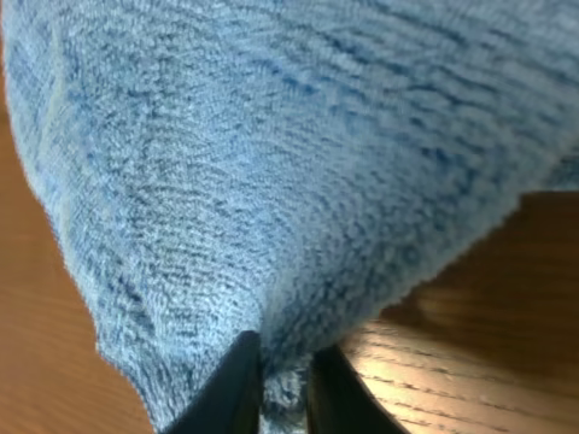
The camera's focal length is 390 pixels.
- How far does the camera sit from the spot at (208, 315)?
- Roughly 12.1cm.
- How far off is the spot at (269, 188) from whoever took this picture?
- Roughly 10.8cm.
- How far away does the spot at (6, 311) sit from the point where this was shot?
- Roughly 19.4cm.
